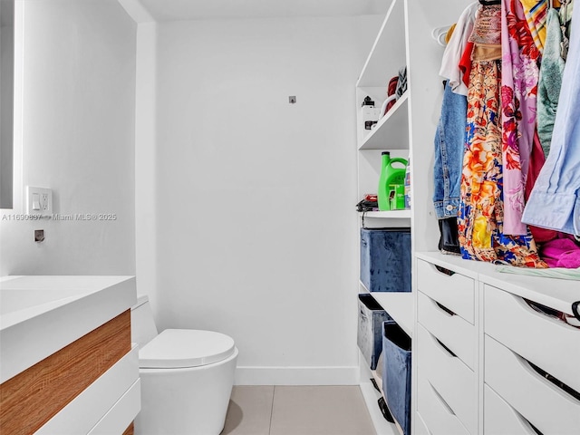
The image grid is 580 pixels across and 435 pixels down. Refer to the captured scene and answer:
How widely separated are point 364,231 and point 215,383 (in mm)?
1084

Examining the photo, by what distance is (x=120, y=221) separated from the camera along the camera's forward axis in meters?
2.00

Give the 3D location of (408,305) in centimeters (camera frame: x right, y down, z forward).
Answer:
(53, 40, 155)

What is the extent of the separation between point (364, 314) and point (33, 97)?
5.85ft

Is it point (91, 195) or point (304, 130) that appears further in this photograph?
point (304, 130)

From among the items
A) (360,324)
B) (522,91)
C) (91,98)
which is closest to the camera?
(522,91)

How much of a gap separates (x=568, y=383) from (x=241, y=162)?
1910mm

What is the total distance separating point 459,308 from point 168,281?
1812mm

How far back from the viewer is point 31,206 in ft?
4.22

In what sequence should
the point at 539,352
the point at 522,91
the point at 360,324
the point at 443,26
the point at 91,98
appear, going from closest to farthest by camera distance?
the point at 539,352 → the point at 522,91 → the point at 443,26 → the point at 91,98 → the point at 360,324

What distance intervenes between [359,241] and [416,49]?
1226mm

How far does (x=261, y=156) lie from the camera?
2.18 metres

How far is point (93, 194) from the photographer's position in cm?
170

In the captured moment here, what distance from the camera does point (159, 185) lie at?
7.20ft

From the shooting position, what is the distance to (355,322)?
2191mm

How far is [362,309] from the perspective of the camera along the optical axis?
193 cm

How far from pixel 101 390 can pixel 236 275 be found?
1296 millimetres

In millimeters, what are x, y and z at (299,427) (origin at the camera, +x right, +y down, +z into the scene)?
(48, 1068, 1747)

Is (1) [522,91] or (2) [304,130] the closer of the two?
(1) [522,91]

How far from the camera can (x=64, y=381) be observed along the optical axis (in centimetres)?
78

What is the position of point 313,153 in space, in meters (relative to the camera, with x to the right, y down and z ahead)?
(0.15, -0.40, 2.17)

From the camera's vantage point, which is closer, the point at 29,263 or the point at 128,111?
the point at 29,263

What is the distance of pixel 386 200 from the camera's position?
66.8 inches
